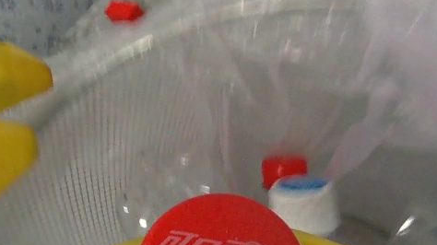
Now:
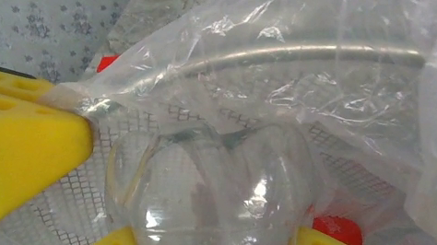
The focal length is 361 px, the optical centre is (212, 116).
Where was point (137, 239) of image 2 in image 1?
moved
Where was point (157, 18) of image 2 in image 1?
out of view
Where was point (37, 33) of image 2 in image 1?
out of view
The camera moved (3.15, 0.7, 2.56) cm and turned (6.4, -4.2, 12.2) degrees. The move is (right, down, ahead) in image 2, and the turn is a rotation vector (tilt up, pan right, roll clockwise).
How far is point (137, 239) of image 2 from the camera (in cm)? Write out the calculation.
Match in image 1: it moved, so can't triangulate
Estimated depth ≈ 7.9 cm
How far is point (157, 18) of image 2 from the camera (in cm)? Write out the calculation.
Match in image 1: out of view, so can't triangulate
Estimated depth ≈ 63.9 cm
